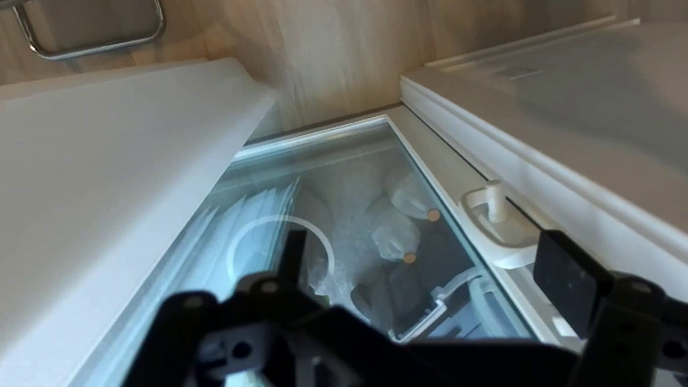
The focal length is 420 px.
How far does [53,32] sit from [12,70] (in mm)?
191

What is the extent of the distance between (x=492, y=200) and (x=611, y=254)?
160mm

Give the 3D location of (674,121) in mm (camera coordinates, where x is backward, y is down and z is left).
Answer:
(-496, -84, -384)

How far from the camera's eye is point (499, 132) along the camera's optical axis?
58.5cm

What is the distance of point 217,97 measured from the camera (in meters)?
0.900

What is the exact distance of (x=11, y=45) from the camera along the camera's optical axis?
1318 millimetres

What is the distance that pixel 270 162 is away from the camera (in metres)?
1.438

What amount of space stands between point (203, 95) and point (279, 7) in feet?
1.975

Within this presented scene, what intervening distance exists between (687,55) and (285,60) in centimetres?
101.1

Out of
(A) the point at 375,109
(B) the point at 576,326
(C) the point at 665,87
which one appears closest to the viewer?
(B) the point at 576,326

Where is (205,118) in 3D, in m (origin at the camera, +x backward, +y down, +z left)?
(-0.754, -0.133, 0.246)

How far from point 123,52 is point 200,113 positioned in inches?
30.83

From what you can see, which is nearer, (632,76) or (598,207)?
(598,207)

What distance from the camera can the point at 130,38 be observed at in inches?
51.99

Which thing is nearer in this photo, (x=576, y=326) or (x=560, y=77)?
(x=576, y=326)

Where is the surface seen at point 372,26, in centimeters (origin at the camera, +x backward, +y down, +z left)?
(-133.4, -52.4, -8.9)

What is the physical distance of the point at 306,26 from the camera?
4.344 feet

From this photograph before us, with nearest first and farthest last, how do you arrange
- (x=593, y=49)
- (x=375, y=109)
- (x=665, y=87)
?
1. (x=665, y=87)
2. (x=593, y=49)
3. (x=375, y=109)

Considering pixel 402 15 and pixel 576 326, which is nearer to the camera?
pixel 576 326

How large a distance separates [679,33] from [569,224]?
81.9 centimetres

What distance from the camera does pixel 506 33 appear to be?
136.4 centimetres

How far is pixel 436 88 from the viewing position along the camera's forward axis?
3.280ft

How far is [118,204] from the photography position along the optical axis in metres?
0.406
